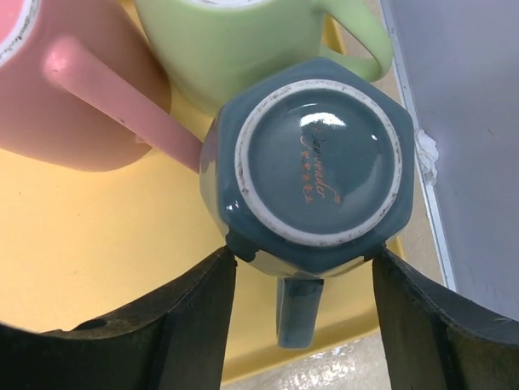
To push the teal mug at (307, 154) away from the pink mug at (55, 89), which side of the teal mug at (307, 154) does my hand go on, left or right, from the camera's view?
left

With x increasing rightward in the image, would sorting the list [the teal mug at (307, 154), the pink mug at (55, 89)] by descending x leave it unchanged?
yes

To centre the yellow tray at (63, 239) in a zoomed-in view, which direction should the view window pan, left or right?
left

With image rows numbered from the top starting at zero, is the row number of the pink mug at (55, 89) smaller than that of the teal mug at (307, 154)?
yes

